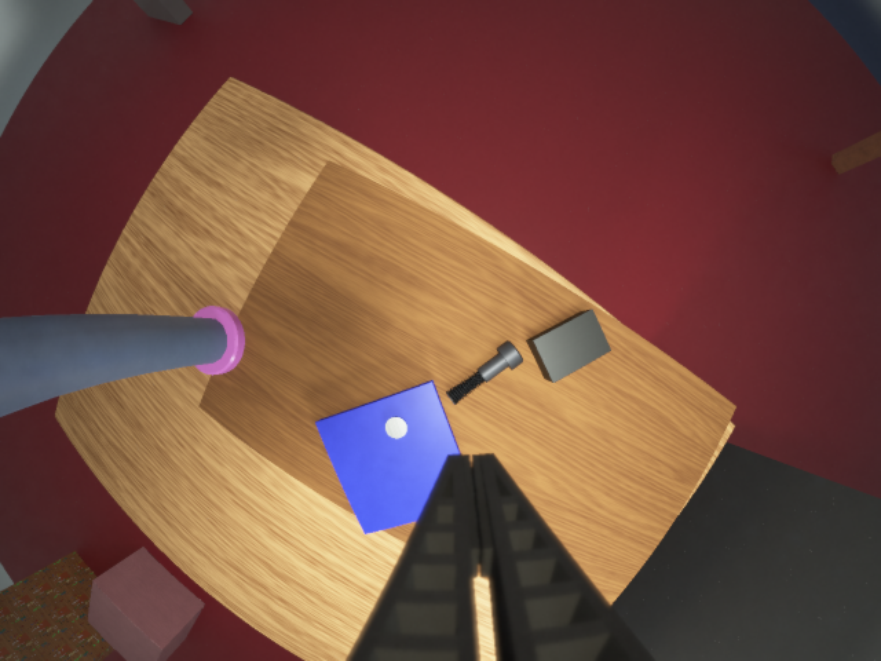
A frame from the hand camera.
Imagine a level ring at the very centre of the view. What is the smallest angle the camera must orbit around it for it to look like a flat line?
About 88 deg
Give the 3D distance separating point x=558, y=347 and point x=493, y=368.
About 75mm
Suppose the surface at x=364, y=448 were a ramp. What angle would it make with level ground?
About 0 deg
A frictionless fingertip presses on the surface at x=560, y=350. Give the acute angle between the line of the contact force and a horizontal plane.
About 90 deg
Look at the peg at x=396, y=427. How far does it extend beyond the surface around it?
About 6mm
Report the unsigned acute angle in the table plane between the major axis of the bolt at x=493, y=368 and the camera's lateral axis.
About 36 deg
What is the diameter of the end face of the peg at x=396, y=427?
About 25mm
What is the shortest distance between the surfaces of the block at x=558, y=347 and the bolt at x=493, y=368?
About 16mm
